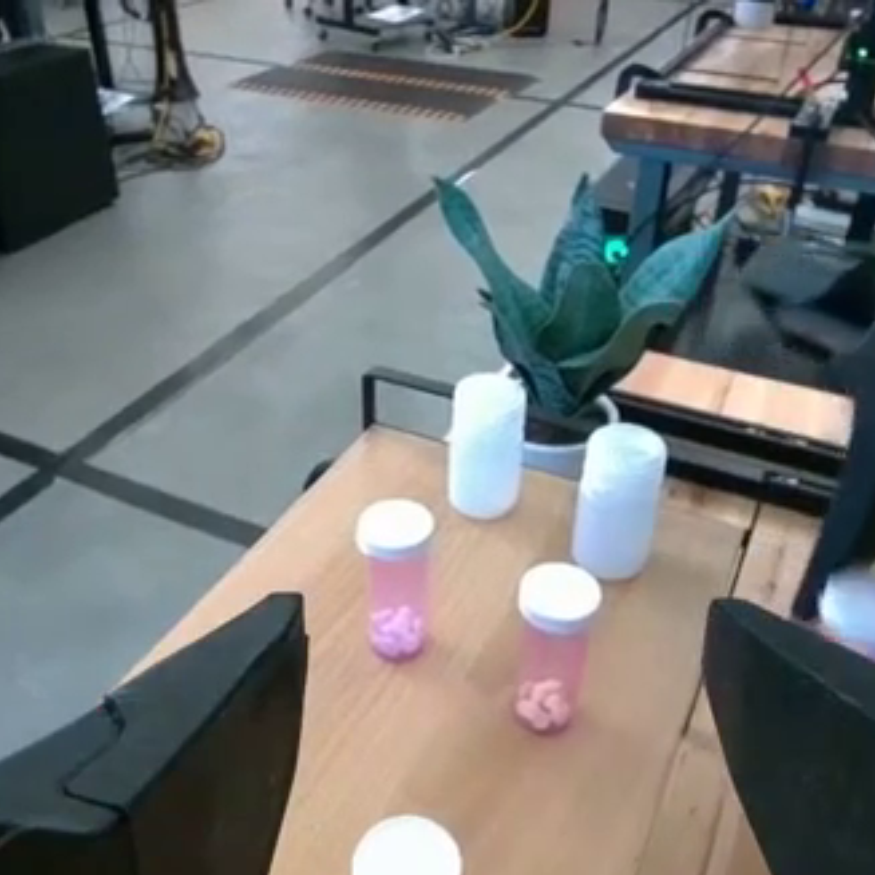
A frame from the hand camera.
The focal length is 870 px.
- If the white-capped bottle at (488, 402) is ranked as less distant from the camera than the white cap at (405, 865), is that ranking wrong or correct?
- Wrong.
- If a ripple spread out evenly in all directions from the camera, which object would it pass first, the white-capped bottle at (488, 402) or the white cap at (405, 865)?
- The white cap.
